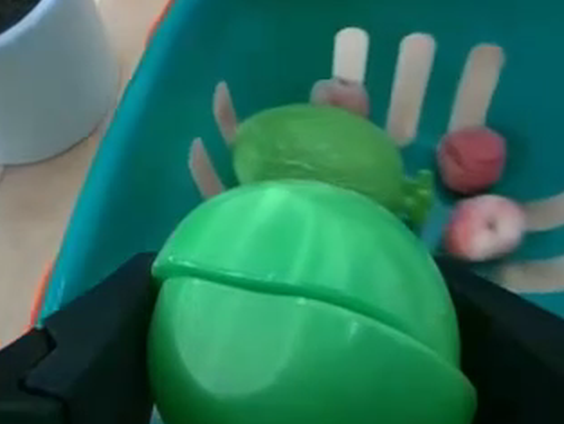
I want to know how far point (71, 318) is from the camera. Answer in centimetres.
Its depth is about 7.7cm.
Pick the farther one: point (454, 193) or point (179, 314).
Point (454, 193) is the farther one.
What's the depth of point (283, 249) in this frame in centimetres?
Roughly 8.1cm from the viewpoint.
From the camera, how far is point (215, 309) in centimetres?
It's roughly 7.9cm from the lens.
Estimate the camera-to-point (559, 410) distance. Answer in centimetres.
Somewhere near 6.8cm.
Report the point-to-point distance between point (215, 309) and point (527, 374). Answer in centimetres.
Estimated: 3.9cm.
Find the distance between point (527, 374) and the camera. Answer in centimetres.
It's roughly 7.4cm from the lens.
